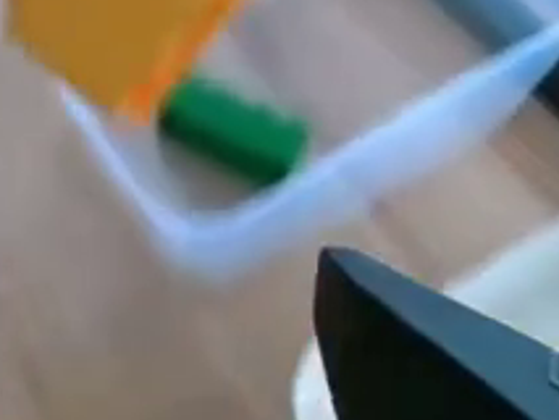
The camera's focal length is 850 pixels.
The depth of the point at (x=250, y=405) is 34.0 cm.
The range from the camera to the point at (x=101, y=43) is 10.7 cm.
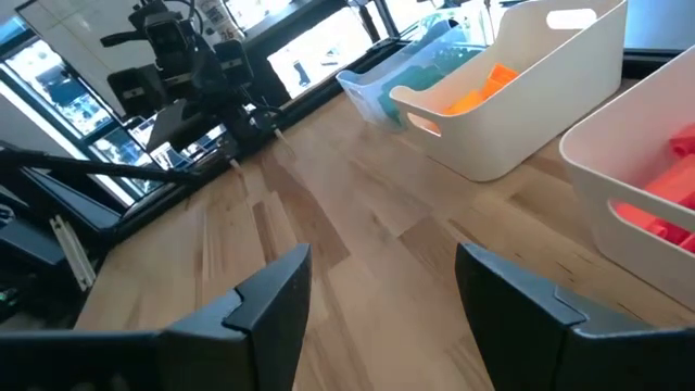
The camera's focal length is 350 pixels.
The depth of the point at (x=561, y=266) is 23.7 cm.
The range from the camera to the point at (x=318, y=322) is 30.3 cm.
